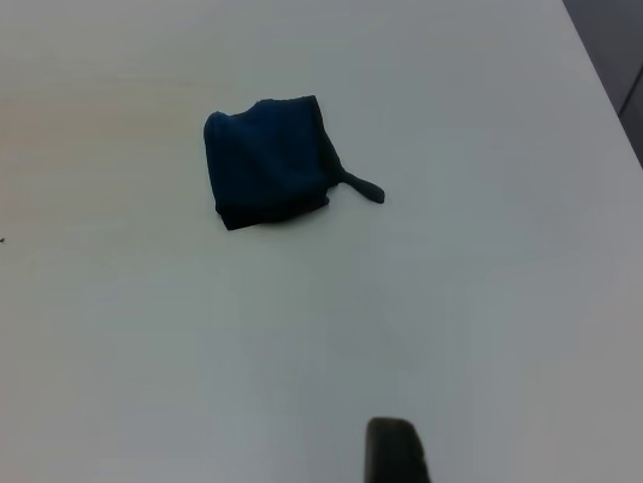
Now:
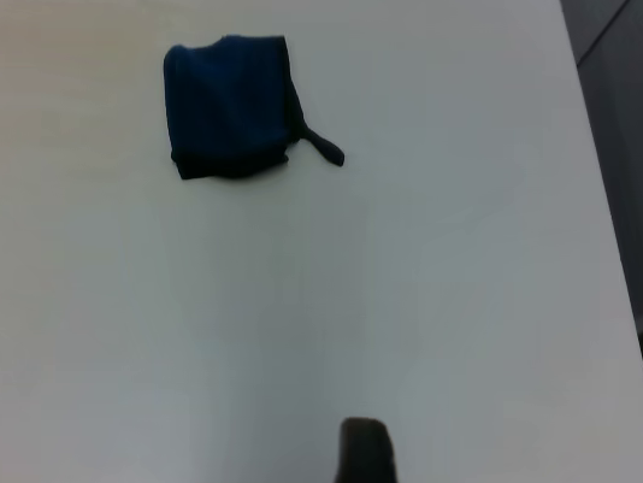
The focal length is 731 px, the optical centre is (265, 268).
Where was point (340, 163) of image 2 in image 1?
[380, 200]
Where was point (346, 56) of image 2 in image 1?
[376, 107]
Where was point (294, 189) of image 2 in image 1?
[338, 228]
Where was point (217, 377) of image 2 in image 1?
[276, 413]
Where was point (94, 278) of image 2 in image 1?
[147, 327]
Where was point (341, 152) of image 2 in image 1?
[381, 190]
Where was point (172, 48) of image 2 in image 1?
[211, 116]
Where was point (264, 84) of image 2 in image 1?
[299, 138]
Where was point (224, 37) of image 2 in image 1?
[258, 102]
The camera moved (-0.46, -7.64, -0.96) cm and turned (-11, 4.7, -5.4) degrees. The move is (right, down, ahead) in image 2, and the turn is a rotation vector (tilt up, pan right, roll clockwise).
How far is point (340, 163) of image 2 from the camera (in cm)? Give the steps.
In image 1: (380, 200)
Lens distortion: small
With the camera's turn undone = (380, 200) rotated by (11, -4.7, 5.4) degrees = (335, 64)
Shift in y = 64 − 163 = -99 px
Pixels from centre = 64 − 268 = -204 px
Depth = (focal length × move down − pixels from centre × move ahead) / shift = (731 × (-7.64) − (-204) × (-0.96)) / (-99) = (-5584.84 − 195.84) / (-99) = -5780.68 / (-99) = 58.4 cm
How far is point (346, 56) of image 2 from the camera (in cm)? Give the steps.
In image 1: (376, 107)
Lens distortion: small
With the camera's turn undone = (376, 107) rotated by (11, -4.7, 5.4) degrees = (342, -37)
Shift in y = -37 − 56 = -93 px
Pixels from centre = -37 − 268 = -305 px
Depth = (focal length × move down − pixels from centre × move ahead) / shift = (731 × (-7.64) − (-305) × (-0.96)) / (-93) = (-5584.84 − 292.8) / (-93) = -5877.64 / (-93) = 63.2 cm
